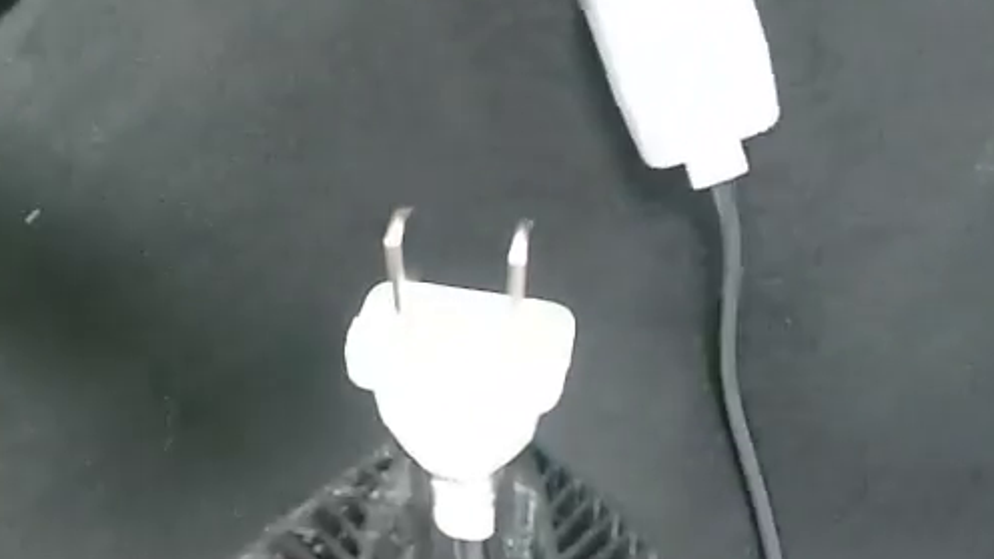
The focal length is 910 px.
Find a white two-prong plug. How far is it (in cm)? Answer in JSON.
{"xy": [463, 367], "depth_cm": 11.3}
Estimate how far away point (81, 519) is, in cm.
23.3
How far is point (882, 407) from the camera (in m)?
0.238
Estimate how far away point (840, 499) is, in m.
0.242
